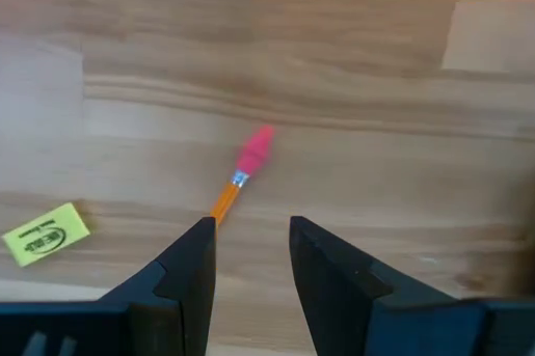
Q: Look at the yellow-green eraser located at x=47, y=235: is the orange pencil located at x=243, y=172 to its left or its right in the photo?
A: Right
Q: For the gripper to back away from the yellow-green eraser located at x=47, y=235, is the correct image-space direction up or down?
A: Up
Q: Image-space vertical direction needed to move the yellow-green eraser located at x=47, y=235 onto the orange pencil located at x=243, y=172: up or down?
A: Up
